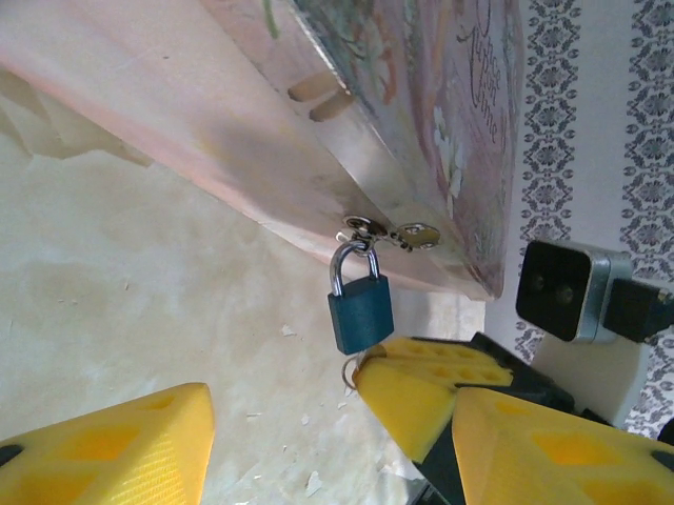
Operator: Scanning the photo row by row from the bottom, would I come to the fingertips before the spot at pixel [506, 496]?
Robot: no
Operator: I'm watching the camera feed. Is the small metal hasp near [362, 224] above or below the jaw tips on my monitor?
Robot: above
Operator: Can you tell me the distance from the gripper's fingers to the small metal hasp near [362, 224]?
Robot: about 2.7 in
